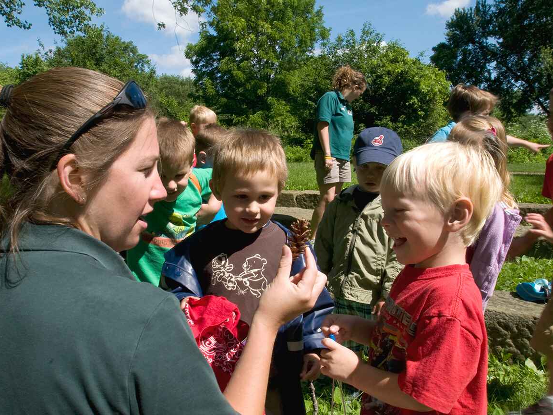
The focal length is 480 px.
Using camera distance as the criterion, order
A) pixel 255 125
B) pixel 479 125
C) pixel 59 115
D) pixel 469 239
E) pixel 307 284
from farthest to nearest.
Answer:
pixel 255 125 → pixel 479 125 → pixel 469 239 → pixel 307 284 → pixel 59 115

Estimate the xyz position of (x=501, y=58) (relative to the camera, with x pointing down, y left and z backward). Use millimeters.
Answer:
(-9839, -14844, -31748)

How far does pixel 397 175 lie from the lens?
163cm

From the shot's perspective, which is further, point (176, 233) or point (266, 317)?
point (176, 233)

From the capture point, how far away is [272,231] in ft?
7.28

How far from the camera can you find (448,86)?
26601mm

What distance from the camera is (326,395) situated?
10.3 feet

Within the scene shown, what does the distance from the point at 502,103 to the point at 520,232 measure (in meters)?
28.6

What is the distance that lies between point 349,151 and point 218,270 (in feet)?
13.4

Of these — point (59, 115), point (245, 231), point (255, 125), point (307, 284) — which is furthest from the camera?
point (255, 125)

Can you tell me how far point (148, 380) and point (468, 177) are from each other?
120cm

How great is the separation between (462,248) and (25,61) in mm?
46845

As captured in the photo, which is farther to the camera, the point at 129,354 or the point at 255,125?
the point at 255,125

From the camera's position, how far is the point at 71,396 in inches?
33.7

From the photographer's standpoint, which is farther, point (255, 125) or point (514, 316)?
point (255, 125)

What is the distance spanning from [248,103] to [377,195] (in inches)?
1273

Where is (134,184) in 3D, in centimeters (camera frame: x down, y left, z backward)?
(-6, 36, -121)

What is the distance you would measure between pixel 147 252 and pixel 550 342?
8.12ft

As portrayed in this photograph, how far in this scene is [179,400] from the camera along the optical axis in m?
0.88

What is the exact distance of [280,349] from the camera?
78.8 inches

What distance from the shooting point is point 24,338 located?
2.83ft

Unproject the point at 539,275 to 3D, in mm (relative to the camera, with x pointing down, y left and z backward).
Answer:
(642, -2489, -4549)

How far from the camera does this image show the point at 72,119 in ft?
3.72
